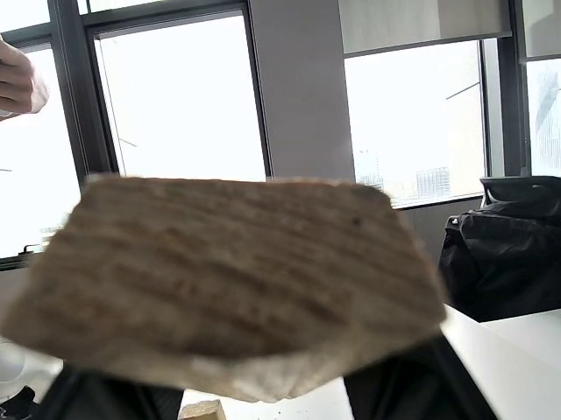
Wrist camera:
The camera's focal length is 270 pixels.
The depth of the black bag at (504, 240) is 0.812 meters.
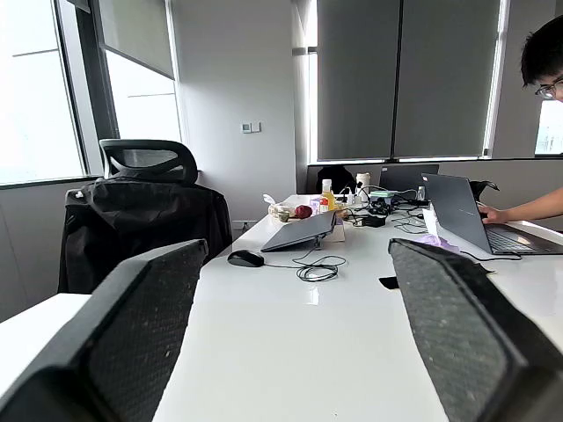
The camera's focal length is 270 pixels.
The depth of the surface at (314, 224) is 0.908 meters.
